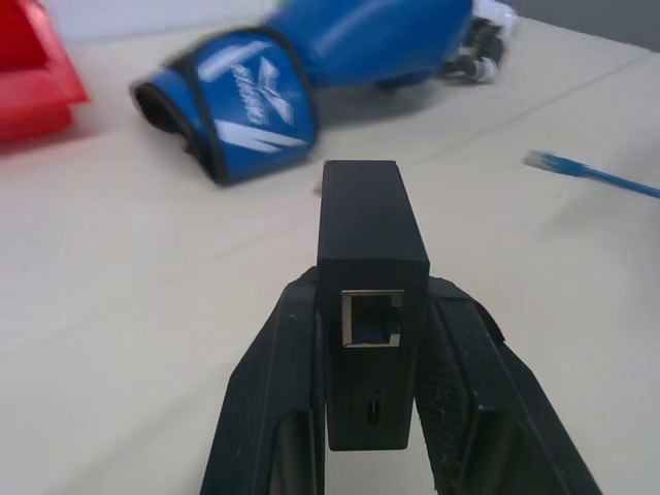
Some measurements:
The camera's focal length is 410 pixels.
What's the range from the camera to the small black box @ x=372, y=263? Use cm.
7.0
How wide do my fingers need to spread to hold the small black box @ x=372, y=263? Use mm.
19
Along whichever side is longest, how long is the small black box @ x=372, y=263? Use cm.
7.0
